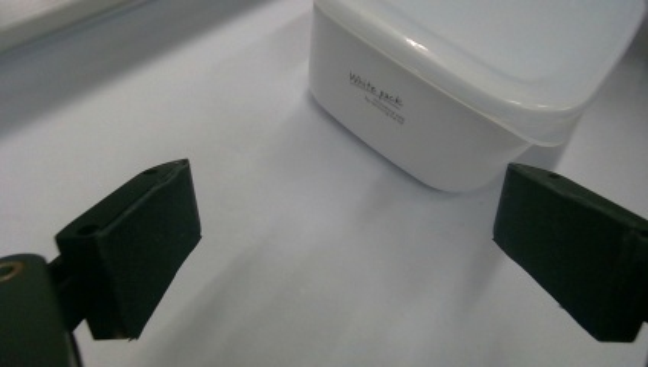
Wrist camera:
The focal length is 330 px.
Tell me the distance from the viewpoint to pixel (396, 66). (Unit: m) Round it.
Close to 0.12 m.

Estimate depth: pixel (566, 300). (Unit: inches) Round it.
Somewhere near 3 in.

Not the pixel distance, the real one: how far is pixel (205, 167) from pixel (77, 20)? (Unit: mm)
That's roughly 115 mm.

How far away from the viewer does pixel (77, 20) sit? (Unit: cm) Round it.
Roughly 17 cm from the viewpoint.

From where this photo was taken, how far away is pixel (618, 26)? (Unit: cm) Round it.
It's about 13 cm away.

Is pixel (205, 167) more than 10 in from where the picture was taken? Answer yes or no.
no

